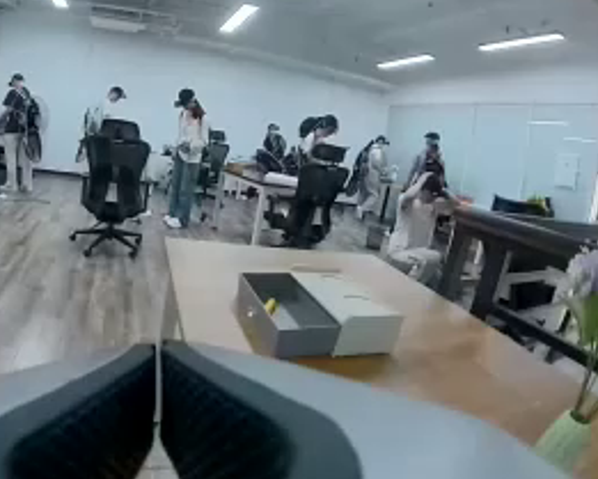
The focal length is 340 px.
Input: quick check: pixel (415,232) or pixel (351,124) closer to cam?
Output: It looks like pixel (415,232) is nearer.
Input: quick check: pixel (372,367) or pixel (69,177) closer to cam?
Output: It looks like pixel (372,367) is nearer.
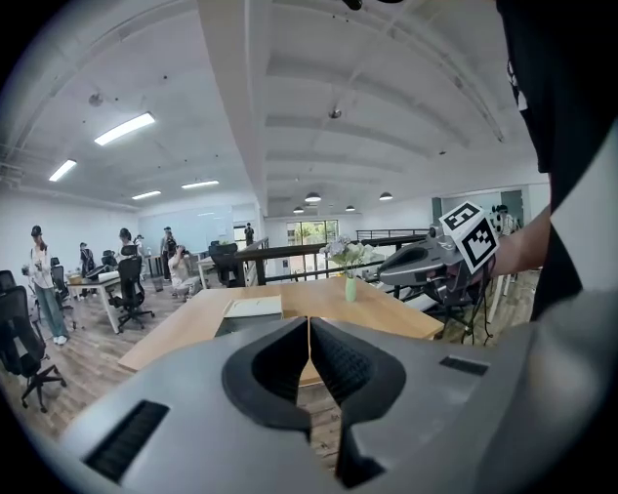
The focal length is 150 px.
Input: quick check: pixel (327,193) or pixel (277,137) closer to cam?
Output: It looks like pixel (277,137) is nearer.
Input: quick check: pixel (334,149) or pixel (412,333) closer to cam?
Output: It looks like pixel (412,333) is nearer.
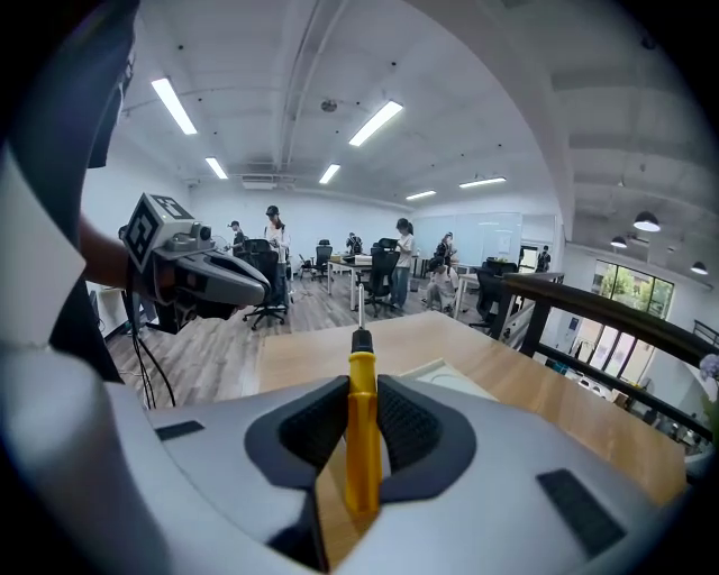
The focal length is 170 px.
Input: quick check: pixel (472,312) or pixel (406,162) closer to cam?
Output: It looks like pixel (472,312) is nearer.
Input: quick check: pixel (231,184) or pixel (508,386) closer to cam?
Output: It looks like pixel (508,386) is nearer.
